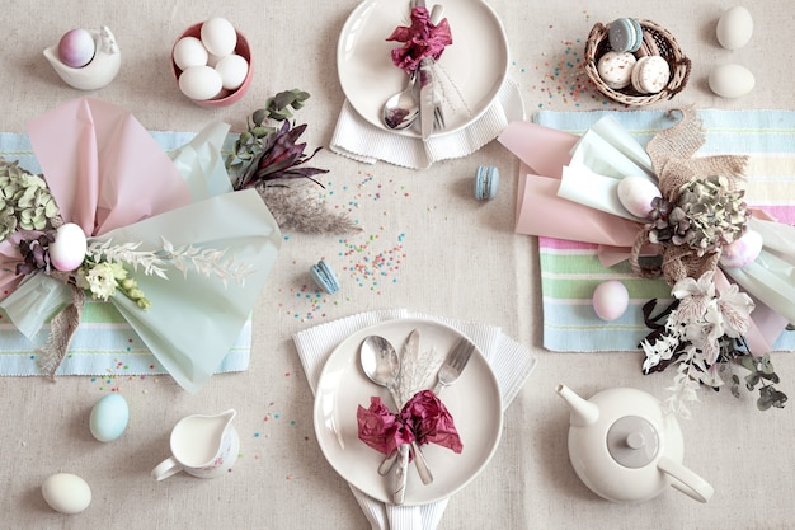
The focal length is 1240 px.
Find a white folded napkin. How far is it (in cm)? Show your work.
Pixel: (418, 150)
Endpoints: (329, 148), (522, 117)
Size in pixels = √((522 − 329)² + (148 − 117)²) = 195 px
Actual size ≈ 22.8 cm
Distance from the camera = focal length × actual size ÷ size in pixels = 1240 × 22.8 ÷ 195 = 145.0 cm
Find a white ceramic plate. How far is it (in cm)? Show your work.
Pixel: (456, 398)
Endpoints: (315, 400), (501, 430)
Size in pixels = √((501 − 315)² + (430 − 400)²) = 188 px
Actual size ≈ 20.8 cm
Distance from the camera = focal length × actual size ÷ size in pixels = 1240 × 20.8 ÷ 188 = 137.2 cm
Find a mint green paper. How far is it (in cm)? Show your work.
Pixel: (196, 296)
Endpoints: (165, 367), (236, 192)
Size in pixels = √((236 − 165)² + (367 − 192)²) = 189 px
Actual size ≈ 20.8 cm
Distance from the camera = focal length × actual size ÷ size in pixels = 1240 × 20.8 ÷ 189 = 136.5 cm
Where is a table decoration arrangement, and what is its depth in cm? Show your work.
Pixel: (671, 244)
Endpoints: (536, 125), (785, 399)
Size in pixels = √((785 − 536)² + (399 − 125)²) = 370 px
Actual size ≈ 41.0 cm
Distance from the camera = focal length × actual size ÷ size in pixels = 1240 × 41.0 ÷ 370 = 137.4 cm
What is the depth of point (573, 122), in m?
1.456
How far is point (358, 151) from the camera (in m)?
1.439
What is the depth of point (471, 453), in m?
1.363
